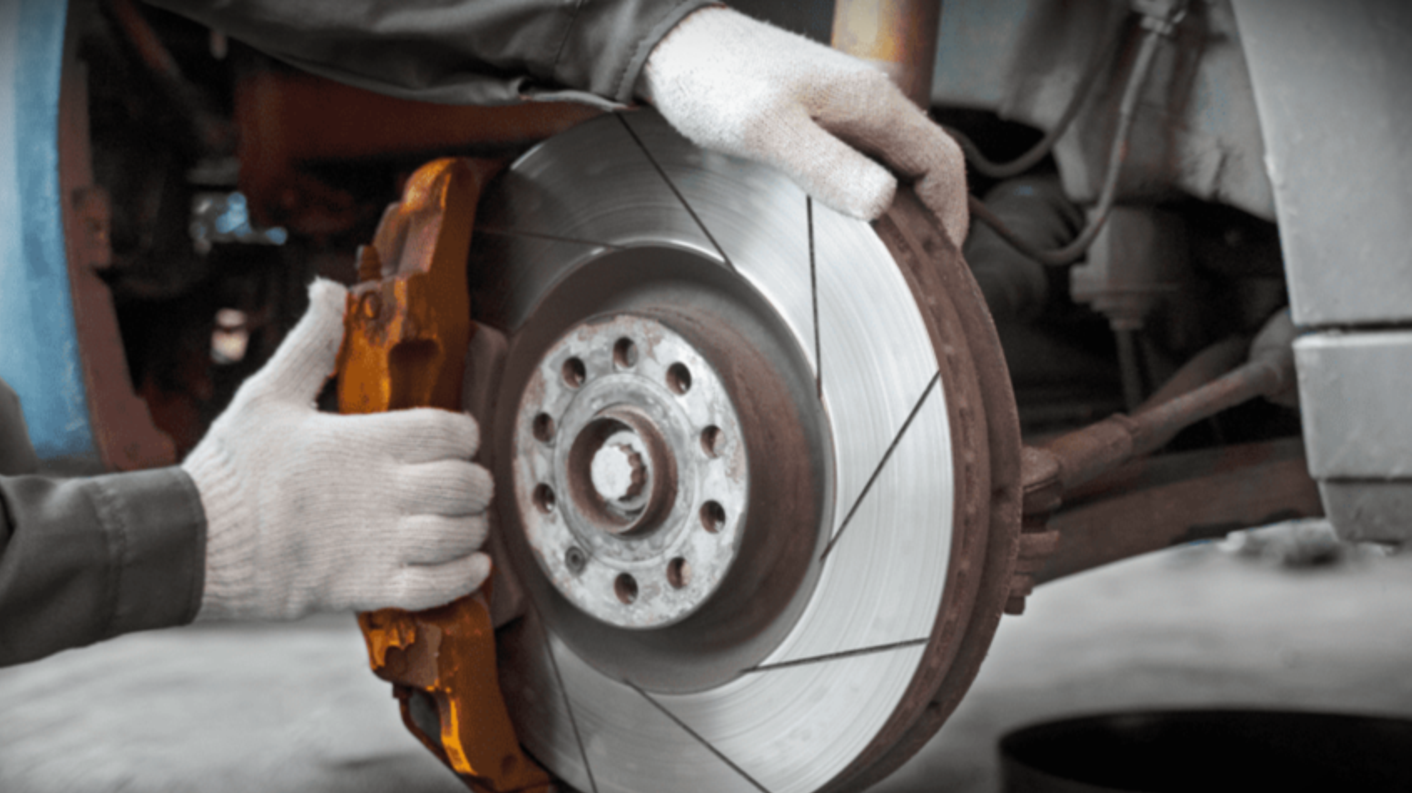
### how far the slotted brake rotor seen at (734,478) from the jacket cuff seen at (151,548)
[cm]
28.2

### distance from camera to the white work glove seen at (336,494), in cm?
81.0

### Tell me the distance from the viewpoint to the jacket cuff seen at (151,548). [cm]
76.7

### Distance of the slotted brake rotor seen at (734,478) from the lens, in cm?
76.7

